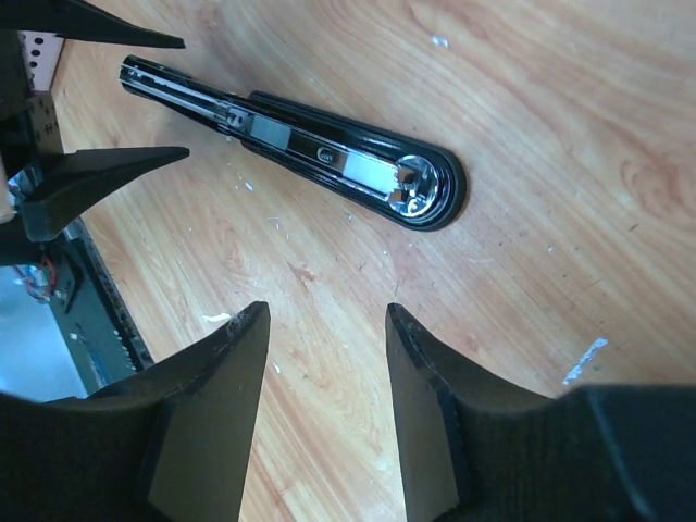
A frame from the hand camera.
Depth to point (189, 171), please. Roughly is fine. 33 cm
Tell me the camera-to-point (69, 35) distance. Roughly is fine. 21 cm
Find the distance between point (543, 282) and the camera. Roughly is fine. 18 cm
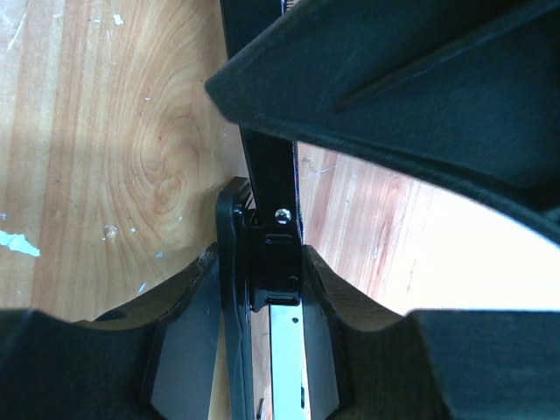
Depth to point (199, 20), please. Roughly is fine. 13 cm
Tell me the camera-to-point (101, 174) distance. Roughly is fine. 11 cm
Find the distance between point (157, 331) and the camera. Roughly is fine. 6 cm
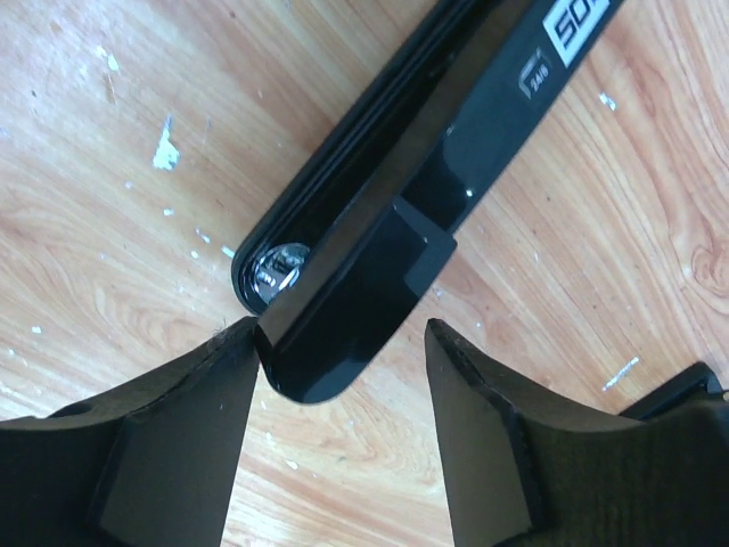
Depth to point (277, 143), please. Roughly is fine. 15 cm
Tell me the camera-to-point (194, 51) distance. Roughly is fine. 13 cm
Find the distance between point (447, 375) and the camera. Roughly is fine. 11 cm
